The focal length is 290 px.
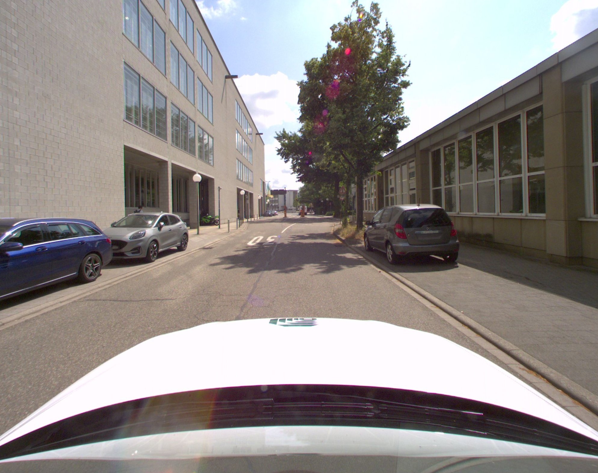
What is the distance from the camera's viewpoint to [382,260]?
856cm

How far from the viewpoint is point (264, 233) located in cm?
1877

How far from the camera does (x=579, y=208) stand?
6.93 m

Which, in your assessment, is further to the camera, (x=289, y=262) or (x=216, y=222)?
(x=216, y=222)

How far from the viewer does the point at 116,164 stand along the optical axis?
1298cm

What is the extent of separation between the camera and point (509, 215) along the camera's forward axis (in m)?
9.37

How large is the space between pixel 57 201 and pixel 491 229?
49.0 ft

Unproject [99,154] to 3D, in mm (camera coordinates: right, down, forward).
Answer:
(-8489, -3407, 11767)

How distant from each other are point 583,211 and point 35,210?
15098 millimetres

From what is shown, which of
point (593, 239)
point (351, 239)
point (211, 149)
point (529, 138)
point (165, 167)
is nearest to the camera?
point (593, 239)

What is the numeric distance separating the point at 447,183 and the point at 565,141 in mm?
6314

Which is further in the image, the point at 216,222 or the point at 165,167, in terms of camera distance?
the point at 216,222

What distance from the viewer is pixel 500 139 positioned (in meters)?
9.79

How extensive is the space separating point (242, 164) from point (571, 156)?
41842mm

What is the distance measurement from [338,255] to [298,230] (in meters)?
11.1

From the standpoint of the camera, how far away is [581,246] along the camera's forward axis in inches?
276

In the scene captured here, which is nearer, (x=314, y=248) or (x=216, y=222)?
(x=314, y=248)

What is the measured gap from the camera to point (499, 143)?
997cm

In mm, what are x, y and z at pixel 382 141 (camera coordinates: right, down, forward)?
(3633, -4099, 12510)

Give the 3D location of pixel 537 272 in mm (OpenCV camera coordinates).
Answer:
(5111, 733, 6548)

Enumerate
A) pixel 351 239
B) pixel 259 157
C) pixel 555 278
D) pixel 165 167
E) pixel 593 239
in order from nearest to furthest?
1. pixel 555 278
2. pixel 593 239
3. pixel 351 239
4. pixel 165 167
5. pixel 259 157

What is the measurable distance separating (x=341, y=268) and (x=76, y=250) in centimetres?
600

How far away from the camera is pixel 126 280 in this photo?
666 centimetres
